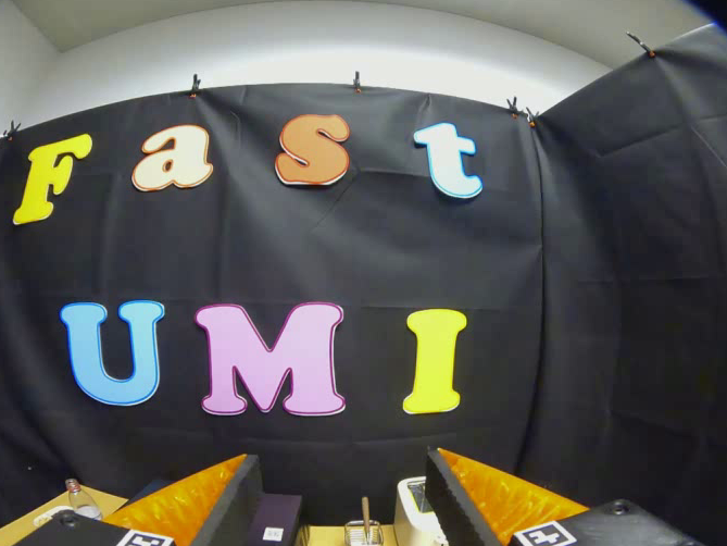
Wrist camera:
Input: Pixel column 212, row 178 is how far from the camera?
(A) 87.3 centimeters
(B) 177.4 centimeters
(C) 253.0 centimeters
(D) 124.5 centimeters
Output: (A)
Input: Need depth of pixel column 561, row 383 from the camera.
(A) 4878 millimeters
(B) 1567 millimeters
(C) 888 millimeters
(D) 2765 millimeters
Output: (C)
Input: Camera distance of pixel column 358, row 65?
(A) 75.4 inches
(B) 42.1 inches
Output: (B)
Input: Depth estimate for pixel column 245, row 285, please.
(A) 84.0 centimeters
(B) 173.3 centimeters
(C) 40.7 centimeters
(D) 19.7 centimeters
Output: (A)
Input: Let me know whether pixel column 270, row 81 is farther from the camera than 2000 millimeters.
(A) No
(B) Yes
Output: (A)
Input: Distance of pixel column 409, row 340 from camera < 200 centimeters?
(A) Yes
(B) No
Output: (A)
